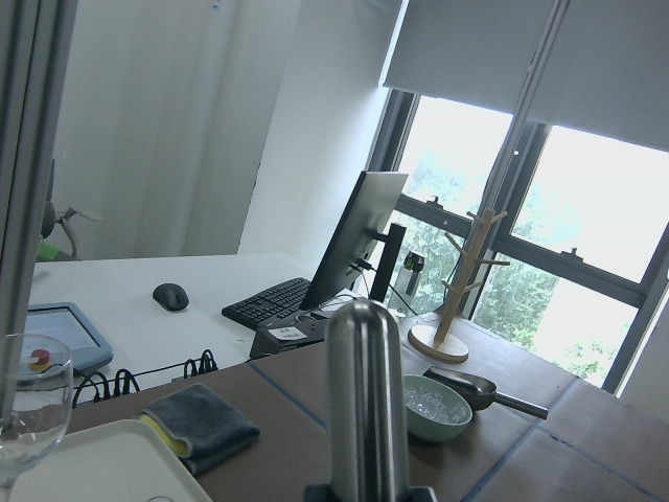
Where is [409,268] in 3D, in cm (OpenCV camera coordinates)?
(22.2, 4.3, 145.4)

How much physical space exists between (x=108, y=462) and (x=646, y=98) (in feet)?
8.310

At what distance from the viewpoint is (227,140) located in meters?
2.506

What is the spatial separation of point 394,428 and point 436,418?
70.4 centimetres

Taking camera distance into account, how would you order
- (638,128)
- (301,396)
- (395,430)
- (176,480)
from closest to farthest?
(395,430) → (176,480) → (301,396) → (638,128)

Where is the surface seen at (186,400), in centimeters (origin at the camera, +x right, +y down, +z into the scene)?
(-20.3, 20.0, 66.6)

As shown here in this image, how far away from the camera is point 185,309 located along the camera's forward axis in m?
1.201

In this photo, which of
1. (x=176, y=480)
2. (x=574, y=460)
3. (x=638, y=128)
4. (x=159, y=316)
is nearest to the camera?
(x=176, y=480)

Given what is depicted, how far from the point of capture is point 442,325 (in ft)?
3.831

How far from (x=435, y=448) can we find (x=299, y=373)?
0.255 m

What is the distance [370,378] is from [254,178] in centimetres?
237.1

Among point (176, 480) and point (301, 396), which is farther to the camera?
point (301, 396)

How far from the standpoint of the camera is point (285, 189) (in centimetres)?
264.1

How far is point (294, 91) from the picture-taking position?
241.6 cm

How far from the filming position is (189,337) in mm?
1073

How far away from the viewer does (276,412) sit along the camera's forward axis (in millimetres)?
727

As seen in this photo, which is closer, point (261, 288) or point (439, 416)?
point (439, 416)

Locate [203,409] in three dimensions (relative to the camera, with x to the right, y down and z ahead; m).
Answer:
(-0.177, 0.209, 0.655)

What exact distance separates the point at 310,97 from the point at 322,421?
208.0 cm

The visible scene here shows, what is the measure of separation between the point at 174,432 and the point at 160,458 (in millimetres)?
37

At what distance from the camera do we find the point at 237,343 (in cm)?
111.2

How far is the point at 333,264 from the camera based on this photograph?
3.488 feet

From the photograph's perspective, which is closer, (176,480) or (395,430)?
(395,430)
